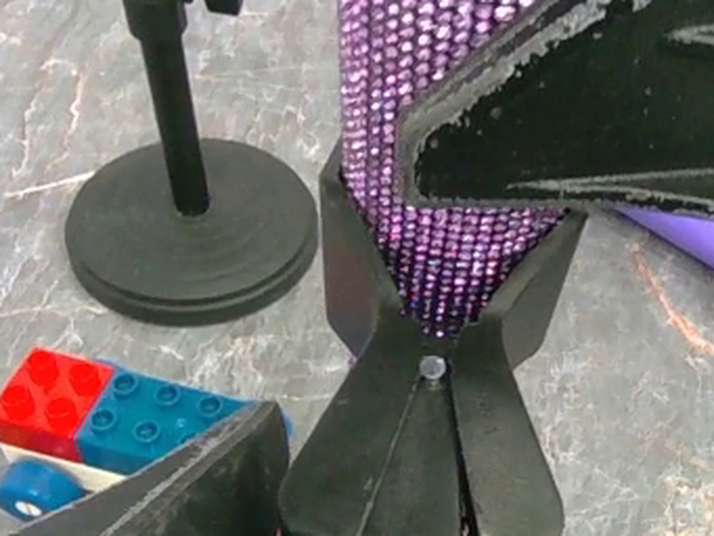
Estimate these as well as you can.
nearer item, pixel column 143, row 329 vs pixel column 553, row 287:
pixel column 553, row 287
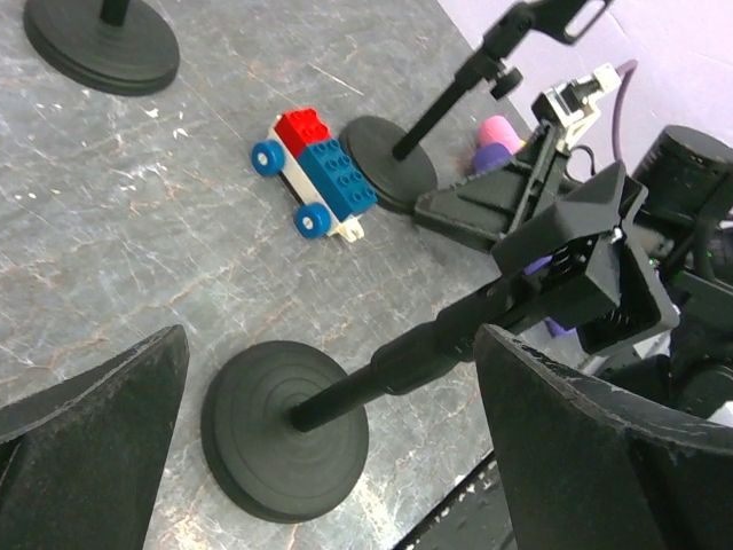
nearer item, pixel column 460, row 163 vs pixel column 487, row 368:
pixel column 487, row 368
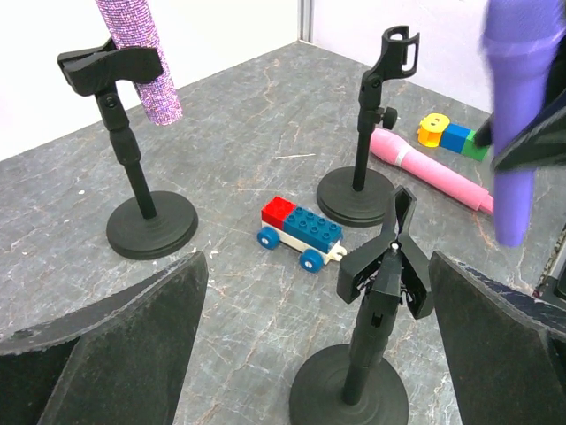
nearer item, pixel column 415, row 399 vs pixel column 26, row 45:
pixel column 415, row 399
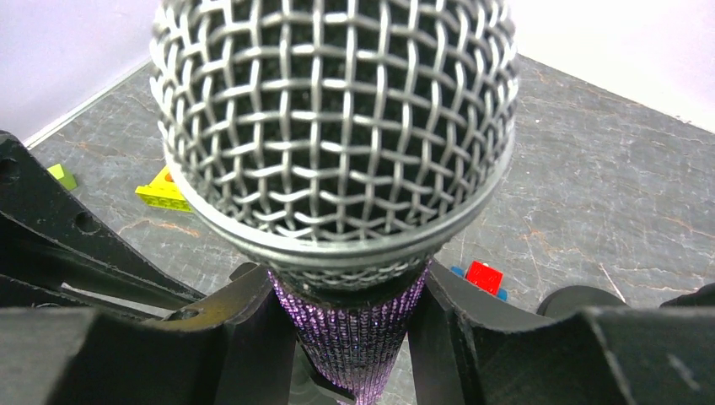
nearer item, pixel column 566, row 57 vs pixel column 310, row 188:
pixel column 310, row 188
